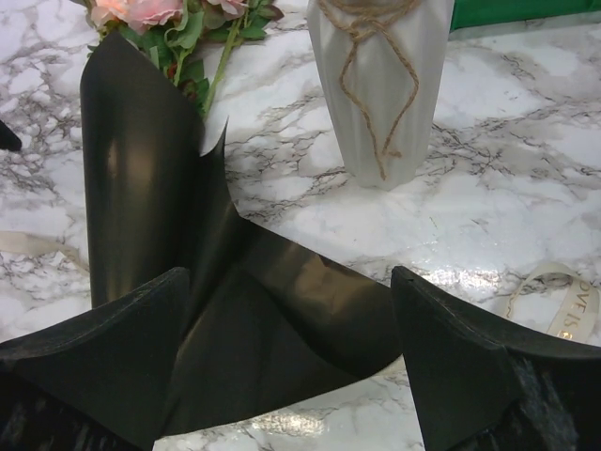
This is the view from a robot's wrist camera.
Starting at the camera, which would the arm touch after the shorter straight move, the vase @ column 378, row 49 or the marble @ column 501, row 199? Answer in JSON.
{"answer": "the vase"}

If the camera pans steadily, which direction, left or right, makes the marble @ column 501, row 199 drop out of view soonest? Answer in JSON.
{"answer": "left"}

If this photo were cut into a left photo and a right photo, which one, left or right, would the marble @ column 501, row 199 mostly fit into? Answer in JSON.
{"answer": "right"}

If a depth map placed the vase @ column 378, row 49 at the distance where the marble @ column 501, row 199 really is, would the mapped distance for the vase @ column 378, row 49 be too high or too low? Answer in JSON.
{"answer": "too high"}

Looking through the wrist camera, on which side of the gripper would you find the vase @ column 378, row 49: left or right? Answer in JSON.
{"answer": "right"}

